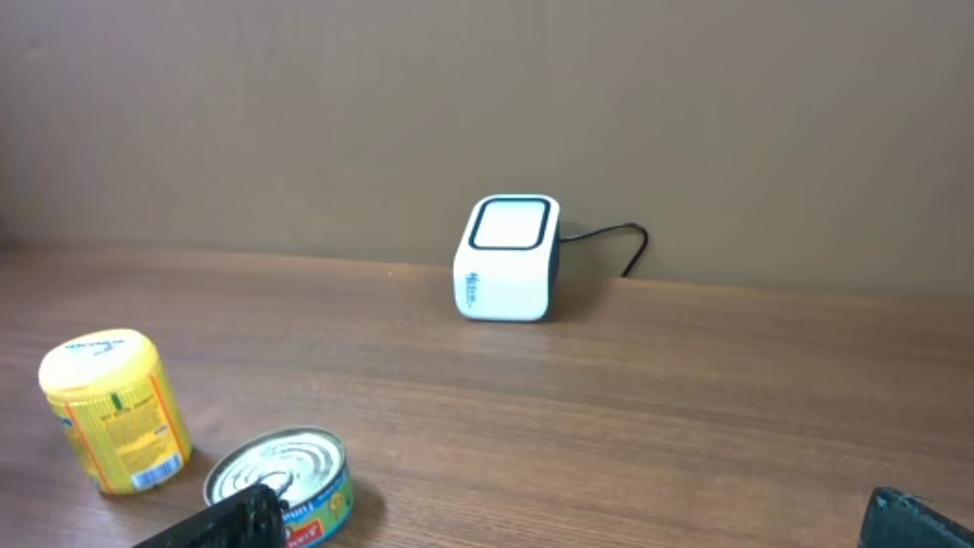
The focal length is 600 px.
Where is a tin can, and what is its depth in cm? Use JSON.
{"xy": [291, 461], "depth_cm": 34.0}
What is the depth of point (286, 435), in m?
0.362
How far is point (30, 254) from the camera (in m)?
0.796
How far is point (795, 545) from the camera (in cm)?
31.4
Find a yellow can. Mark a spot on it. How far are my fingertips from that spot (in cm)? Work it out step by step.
Where the fingertips would meet: pixel (571, 514), depth ≈ 9.5 cm
Yellow can: pixel (102, 373), depth ≈ 33.7 cm
Ahead = object depth − fingertip depth = 33.7 − 9.5 = 24.2 cm
Right of the fingertips ≈ -26.6 cm
Down from the fingertips ≈ 1.0 cm
Total distance = √(ahead² + right² + down²) = √(24.2² + (-26.6)² + 1.0²) = 36.0 cm
